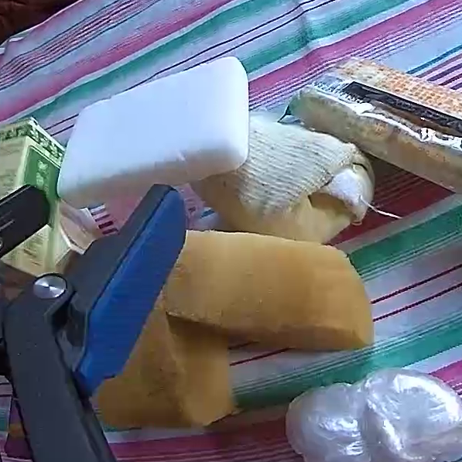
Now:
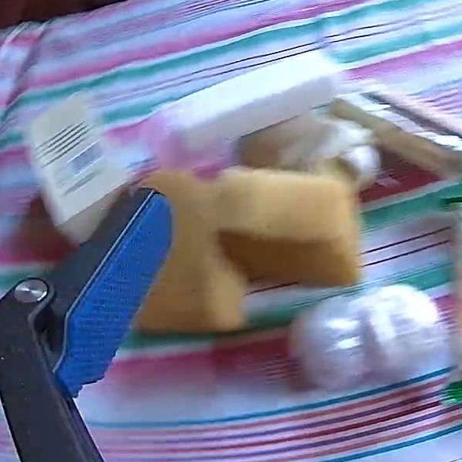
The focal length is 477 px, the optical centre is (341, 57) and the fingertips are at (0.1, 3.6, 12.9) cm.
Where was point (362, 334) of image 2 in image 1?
[367, 437]
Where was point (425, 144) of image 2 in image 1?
[433, 151]
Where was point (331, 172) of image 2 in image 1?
[312, 211]
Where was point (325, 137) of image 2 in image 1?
[302, 165]
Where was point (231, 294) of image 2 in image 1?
[206, 383]
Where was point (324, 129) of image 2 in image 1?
[301, 153]
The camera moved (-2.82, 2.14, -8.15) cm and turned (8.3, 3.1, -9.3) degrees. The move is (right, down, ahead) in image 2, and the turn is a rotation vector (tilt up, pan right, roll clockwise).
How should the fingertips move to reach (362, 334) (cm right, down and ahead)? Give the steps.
Match in image 1: (367, 437)
Lens distortion: too large to triangulate
Depth by eye ≈ 18.3 cm
Right of the camera ≈ 0.9 cm
Down from the camera ≈ 12.1 cm
From the fingertips = (right, down, depth) - fingertips = (0.9, 12.1, 18.3) - (0.1, 3.6, 12.9) = (0.8, 8.5, 5.4) cm
Would the fingertips close on that exact spot? no
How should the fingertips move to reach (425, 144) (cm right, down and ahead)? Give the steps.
Match in image 1: (433, 151)
Lens distortion: small
Corrected for the turn = (433, 151) rotated by (-8.3, -3.1, 9.3) degrees = (387, 236)
Parallax in y = 236 - 144 = 92 px
Pixels from centre = 236 - 57 = 179 px
Depth = (focal length × move down - pixels from centre × move ahead) / parallax = (477 × 2.14 - 179 × (-8.15)) / 92 = (1020.78 - (-1458.85)) / 92 = 2479.63 / 92 = 27.0 cm
Right of the camera ≈ 4.9 cm
Down from the camera ≈ 5.0 cm
From the fingertips = (right, down, depth) - fingertips = (4.9, 5.0, 27.0) - (0.1, 3.6, 12.9) = (4.8, 1.4, 14.1) cm
Would the fingertips close on that exact spot? no
